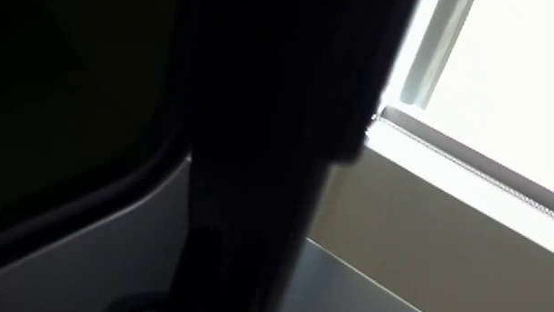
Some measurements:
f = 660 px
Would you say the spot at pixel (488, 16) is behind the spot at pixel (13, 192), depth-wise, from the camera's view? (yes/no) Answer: yes
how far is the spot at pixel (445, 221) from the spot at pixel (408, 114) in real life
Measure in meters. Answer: 0.140 metres
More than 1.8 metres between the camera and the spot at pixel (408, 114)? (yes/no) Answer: no
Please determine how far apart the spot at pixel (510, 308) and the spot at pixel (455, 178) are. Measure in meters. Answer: 0.153 metres
